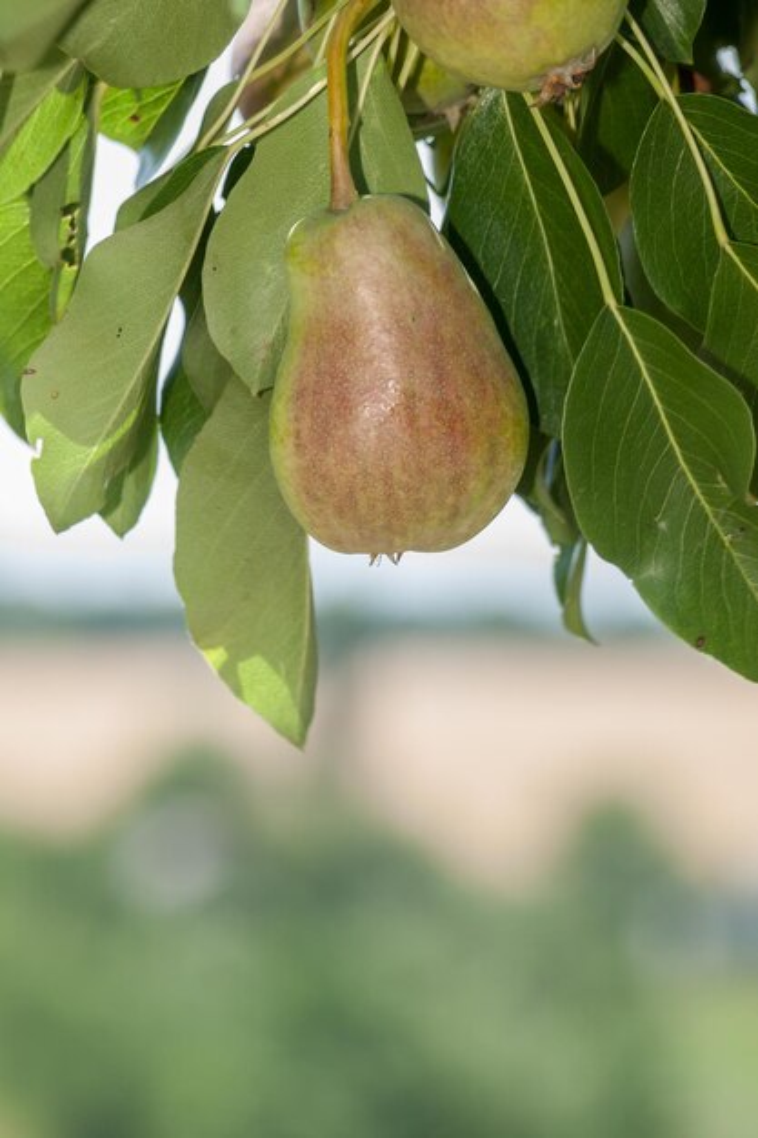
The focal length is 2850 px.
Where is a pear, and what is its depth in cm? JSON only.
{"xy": [391, 388], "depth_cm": 70.9}
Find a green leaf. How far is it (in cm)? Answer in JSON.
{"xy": [111, 349], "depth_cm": 78.1}
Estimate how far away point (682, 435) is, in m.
0.764
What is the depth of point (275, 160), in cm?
77.1
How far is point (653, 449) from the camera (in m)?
0.770
